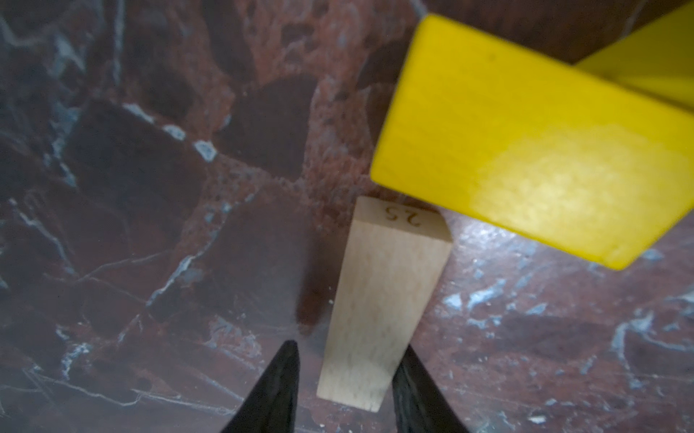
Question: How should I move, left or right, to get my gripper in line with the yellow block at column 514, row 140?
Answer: right

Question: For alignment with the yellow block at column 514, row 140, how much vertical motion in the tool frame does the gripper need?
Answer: 3.1 inches up

